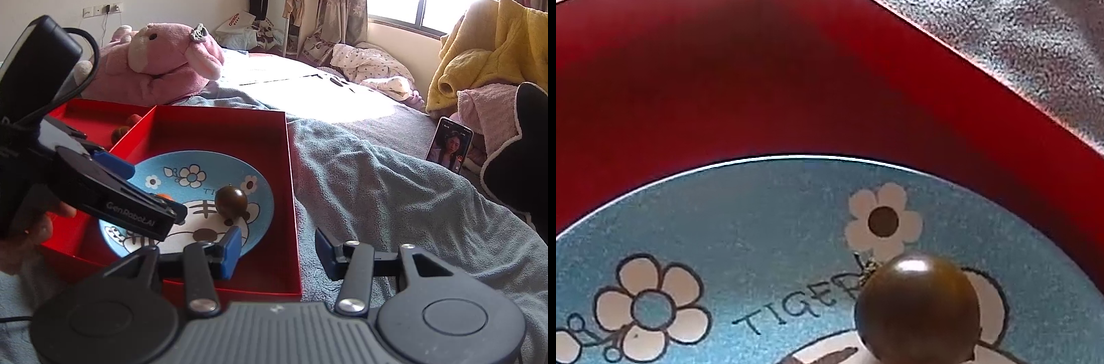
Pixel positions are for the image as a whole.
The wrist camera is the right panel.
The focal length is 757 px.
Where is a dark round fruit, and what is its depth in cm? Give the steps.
Position in the image: (916, 310)
Edges: (855, 319), (980, 310)
Apparent size = √((980 − 855)² + (319 − 310)²) = 125 px
Physical size ≈ 3.8 cm
Distance = focal length × physical size / apparent size = 757 × 3.8 / 125 = 23.0 cm
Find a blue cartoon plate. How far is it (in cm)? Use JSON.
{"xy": [655, 242], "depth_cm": 26.0}
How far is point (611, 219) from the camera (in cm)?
25.3
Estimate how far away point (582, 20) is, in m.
0.306
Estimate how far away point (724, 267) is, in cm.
26.4
